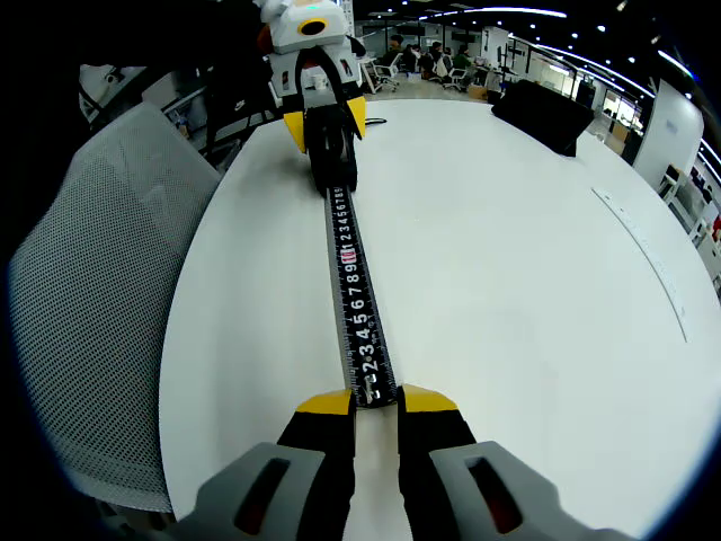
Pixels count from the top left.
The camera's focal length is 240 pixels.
I need the width of the tape measure at pixel (x=364, y=349). Give it in millimetres.
25
camera to the tape measure at pixel (x=364, y=349) distance pls
Give it in millimetres.
130
